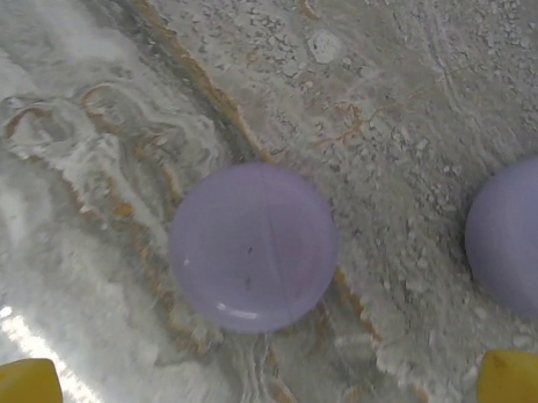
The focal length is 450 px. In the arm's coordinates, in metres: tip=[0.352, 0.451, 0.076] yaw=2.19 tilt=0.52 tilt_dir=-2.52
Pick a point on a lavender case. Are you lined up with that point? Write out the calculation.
Lavender case: at (253, 247)
Where the gripper would land: (269, 336)
Error right in the image ~ -0.005 m
Error up in the image ~ 0.026 m
Image right, in the arm's axes = (cos(yaw), sin(yaw)) = (cos(2.19), sin(2.19)) = (-0.580, 0.814)
Image up, in the arm's axes = (-sin(yaw), cos(yaw)) = (-0.814, -0.580)
Move = error right * image right + error up * image up = -0.005 * (-0.580, 0.814) + 0.026 * (-0.814, -0.580) = (-0.018, -0.019) m
Goal = tip + move = (0.352, 0.451) + (-0.018, -0.019) = (0.334, 0.432) m
Length of the move = sqrt((-0.018)**2 + (-0.019)**2) = 0.026 m
Lined up (within 0.02 m)? 0.026 >= 0.02, so no
